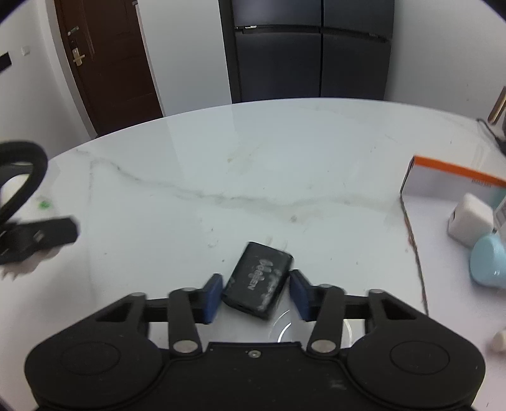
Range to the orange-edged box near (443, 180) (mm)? 187 millimetres
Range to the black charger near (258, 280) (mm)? 140 millimetres
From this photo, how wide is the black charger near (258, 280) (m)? 0.032 metres
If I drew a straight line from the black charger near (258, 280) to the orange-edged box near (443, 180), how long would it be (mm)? 216 millimetres
